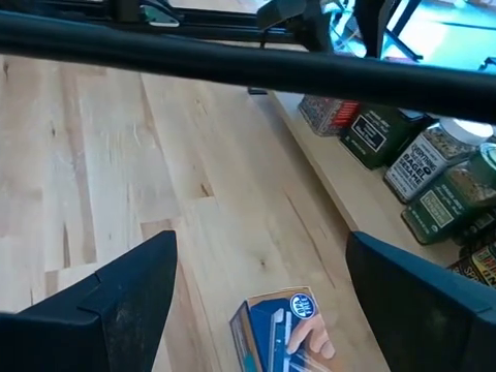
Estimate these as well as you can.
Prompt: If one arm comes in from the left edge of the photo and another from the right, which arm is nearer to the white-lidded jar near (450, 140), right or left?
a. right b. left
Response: a.

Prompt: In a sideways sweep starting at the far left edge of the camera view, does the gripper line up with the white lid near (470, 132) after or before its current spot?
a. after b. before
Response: a.

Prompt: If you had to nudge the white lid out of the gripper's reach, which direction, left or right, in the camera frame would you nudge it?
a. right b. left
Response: a.

